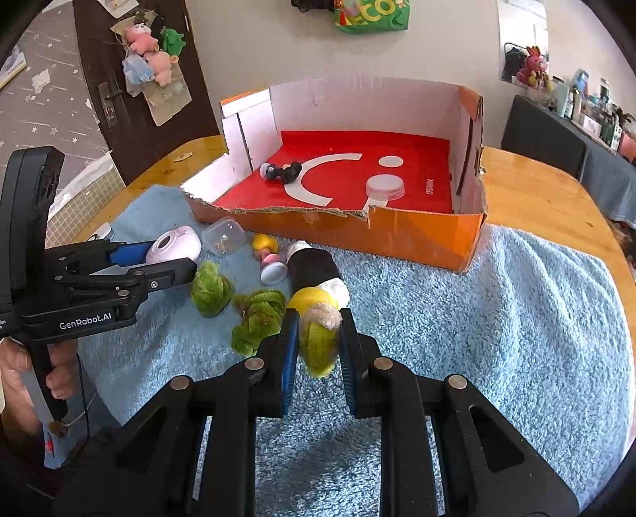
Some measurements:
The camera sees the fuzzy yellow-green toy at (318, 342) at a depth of 104 millimetres.
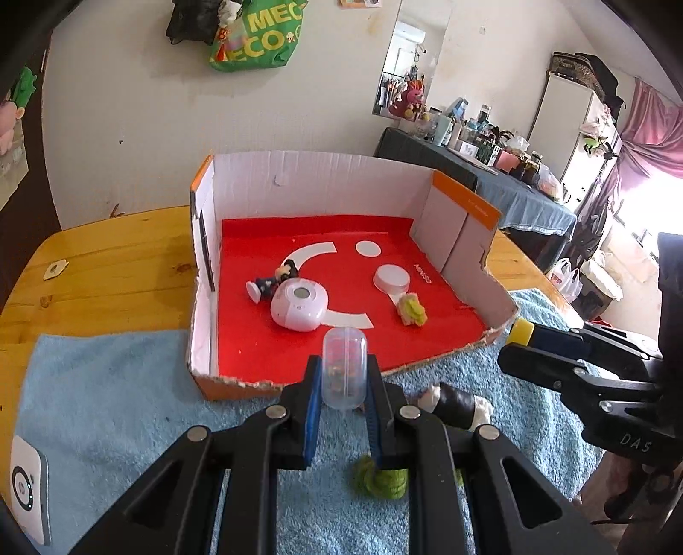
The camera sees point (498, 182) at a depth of 801 millimetres.
